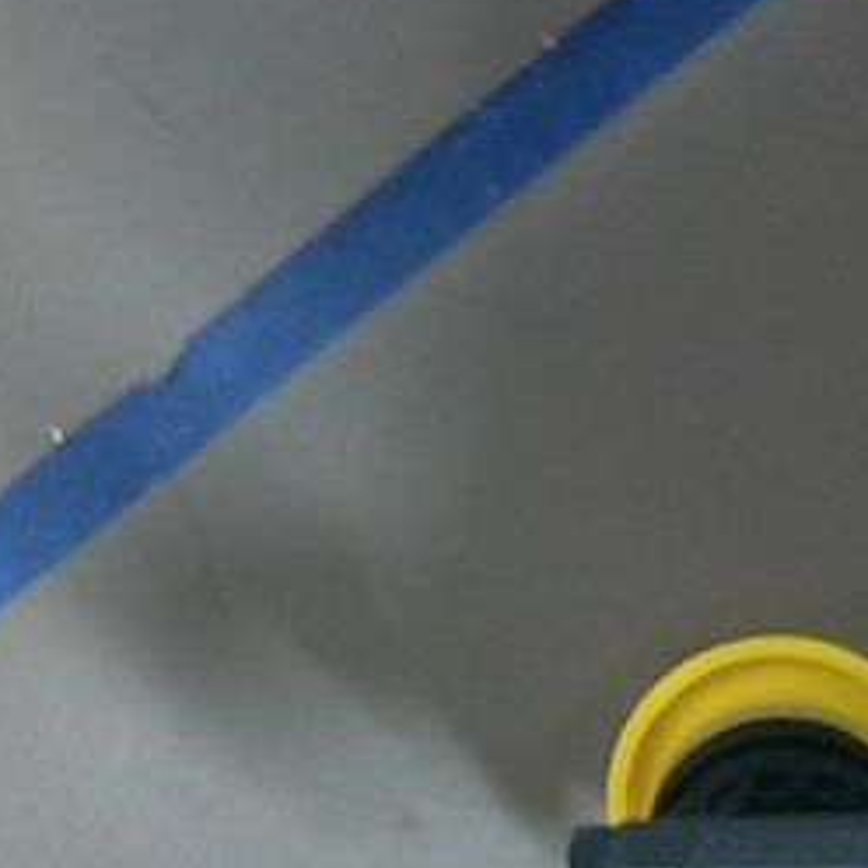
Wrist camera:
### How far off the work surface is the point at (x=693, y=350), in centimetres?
Around 0.0 cm

